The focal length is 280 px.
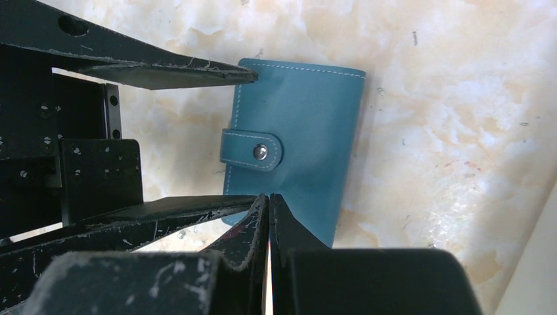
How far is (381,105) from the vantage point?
158 mm

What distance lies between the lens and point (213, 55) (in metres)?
0.193

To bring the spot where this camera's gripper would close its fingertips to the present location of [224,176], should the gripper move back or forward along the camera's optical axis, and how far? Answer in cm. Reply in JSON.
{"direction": "forward", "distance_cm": 3.6}

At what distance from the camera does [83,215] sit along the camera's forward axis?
136mm

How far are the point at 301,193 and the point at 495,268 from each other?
0.357ft

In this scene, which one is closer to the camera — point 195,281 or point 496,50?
point 195,281

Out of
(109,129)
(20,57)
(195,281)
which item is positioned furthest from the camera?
(109,129)

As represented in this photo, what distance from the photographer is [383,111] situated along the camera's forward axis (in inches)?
6.21

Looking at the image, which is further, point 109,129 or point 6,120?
point 109,129

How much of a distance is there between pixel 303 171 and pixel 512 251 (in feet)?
0.375

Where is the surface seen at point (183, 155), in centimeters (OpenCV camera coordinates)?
(-7.2, -0.3, 21.4)

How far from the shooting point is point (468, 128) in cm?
14.4

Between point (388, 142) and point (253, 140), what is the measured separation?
0.077 meters

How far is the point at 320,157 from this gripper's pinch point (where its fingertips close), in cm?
3.6

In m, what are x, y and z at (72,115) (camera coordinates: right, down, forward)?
(-0.108, -0.023, 0.147)

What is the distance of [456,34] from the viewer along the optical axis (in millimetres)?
140

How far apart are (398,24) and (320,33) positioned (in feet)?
0.139

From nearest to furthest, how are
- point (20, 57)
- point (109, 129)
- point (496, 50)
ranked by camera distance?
1. point (20, 57)
2. point (496, 50)
3. point (109, 129)

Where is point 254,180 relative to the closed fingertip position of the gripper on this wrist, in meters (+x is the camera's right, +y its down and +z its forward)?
(-0.011, -0.007, 0.026)

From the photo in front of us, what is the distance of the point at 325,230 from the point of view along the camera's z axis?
6.46 inches

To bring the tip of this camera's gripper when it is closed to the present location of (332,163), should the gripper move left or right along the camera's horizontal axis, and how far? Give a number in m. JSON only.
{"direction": "right", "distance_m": 0.034}

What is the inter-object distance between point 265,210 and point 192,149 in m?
0.113

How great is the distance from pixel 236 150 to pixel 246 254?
10.7 centimetres

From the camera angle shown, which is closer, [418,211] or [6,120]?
[6,120]

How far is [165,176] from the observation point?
22.3cm

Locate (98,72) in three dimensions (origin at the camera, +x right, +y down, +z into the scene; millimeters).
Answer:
(-79, -38, 124)

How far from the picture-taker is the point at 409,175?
0.157 m
